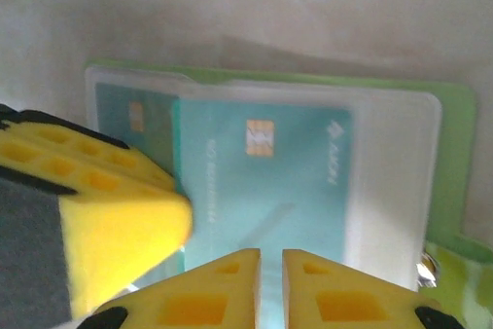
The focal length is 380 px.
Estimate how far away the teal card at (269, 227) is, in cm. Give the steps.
True size ≈ 4.8 cm
Endpoints: (195, 224), (344, 232)
Size in the image = √((344 - 195)² + (232 - 224)²) = 149 px
Distance = focal length × true size / size in the image = 380 × 4.8 / 149 = 12.2 cm
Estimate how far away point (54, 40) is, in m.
0.183
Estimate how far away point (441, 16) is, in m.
0.097
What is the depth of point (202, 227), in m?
0.126
